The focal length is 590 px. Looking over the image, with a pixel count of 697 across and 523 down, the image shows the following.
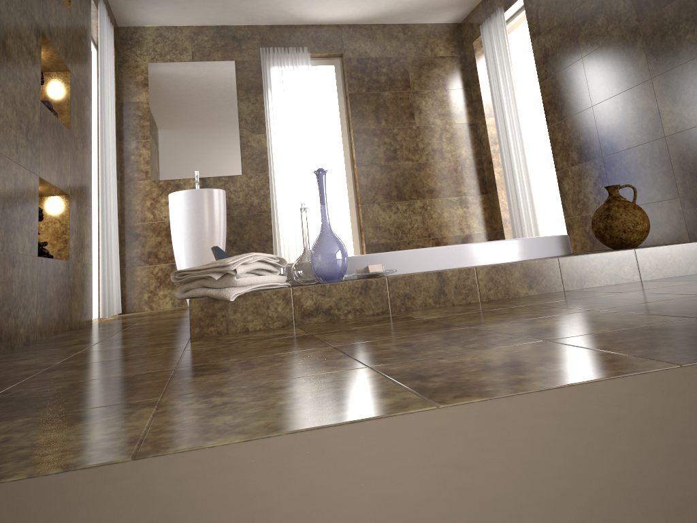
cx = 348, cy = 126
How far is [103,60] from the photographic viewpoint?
13.8 feet

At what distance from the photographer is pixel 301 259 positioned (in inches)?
86.1

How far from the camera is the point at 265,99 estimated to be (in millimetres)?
5405

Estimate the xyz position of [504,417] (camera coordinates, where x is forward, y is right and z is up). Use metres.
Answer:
(0.61, 0.16, -0.30)

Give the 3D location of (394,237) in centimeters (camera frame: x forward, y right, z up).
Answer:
(537, 42, -102)

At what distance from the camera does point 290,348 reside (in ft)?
4.47

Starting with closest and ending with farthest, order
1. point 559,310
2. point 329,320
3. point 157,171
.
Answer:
point 559,310 → point 329,320 → point 157,171

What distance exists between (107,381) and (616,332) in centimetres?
97

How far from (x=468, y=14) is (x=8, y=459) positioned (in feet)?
18.6

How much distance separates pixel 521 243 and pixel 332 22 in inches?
148

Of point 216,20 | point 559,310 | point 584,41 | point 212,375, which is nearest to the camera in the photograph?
point 212,375

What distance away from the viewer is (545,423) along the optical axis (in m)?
0.58

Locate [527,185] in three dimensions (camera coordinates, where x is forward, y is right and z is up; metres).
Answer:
(4.83, 1.47, -0.49)

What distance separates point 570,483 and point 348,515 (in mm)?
161

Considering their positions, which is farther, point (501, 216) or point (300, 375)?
point (501, 216)

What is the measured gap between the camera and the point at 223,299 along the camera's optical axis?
6.17 ft

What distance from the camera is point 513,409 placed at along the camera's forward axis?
638mm

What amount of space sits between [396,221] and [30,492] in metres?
4.96

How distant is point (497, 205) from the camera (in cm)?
550

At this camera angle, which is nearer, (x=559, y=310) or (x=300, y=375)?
(x=300, y=375)

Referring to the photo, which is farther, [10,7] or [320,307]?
[10,7]

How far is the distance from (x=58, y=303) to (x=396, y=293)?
1810mm

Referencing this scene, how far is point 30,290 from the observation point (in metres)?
2.45
